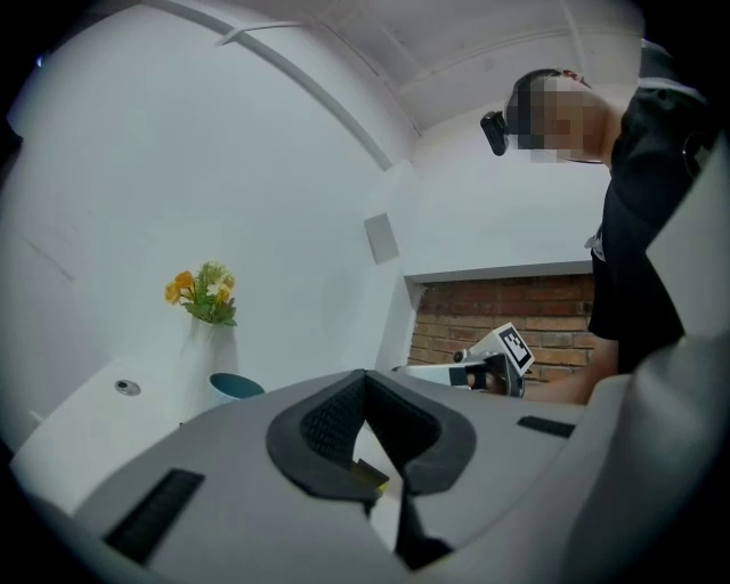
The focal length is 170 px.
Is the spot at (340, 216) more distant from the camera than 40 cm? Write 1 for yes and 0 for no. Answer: 1
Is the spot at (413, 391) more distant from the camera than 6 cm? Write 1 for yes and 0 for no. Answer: 1
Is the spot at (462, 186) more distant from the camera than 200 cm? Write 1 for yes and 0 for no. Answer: 0
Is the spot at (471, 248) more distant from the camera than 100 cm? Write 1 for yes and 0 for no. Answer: 0
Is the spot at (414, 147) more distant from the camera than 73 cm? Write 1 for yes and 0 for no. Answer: 1
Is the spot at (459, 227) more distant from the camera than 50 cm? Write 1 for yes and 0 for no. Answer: 1
